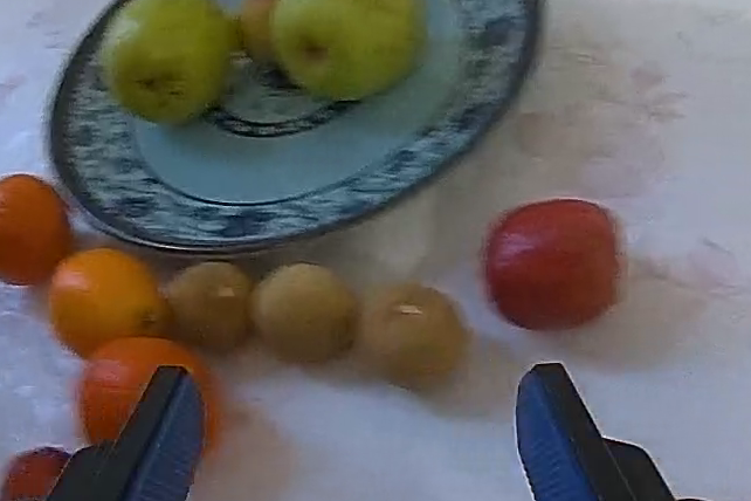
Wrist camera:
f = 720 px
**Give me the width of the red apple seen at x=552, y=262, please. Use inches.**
1.3 inches wide.

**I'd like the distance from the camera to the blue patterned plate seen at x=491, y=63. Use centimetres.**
Its depth is about 21.8 centimetres.

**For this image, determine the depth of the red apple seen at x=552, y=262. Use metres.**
Approximately 0.154 metres.

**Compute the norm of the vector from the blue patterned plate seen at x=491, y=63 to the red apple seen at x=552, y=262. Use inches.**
My estimate is 3.4 inches.

